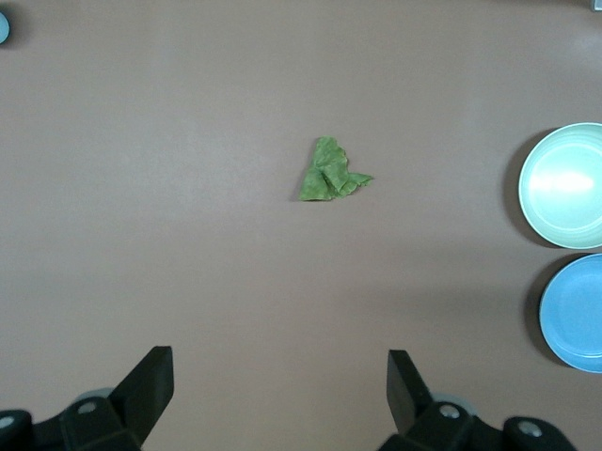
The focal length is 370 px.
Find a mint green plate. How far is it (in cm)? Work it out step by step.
Pixel: (561, 174)
Endpoints: (560, 129), (560, 245)
Apparent size = 245 - 129 = 116 px
Actual size ≈ 18.4 cm
Distance = focal length · actual size / apparent size = 370 · 18.4 / 116 = 58.7 cm
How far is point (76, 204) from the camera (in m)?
0.63
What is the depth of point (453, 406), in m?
0.11
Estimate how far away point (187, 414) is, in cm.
64.4
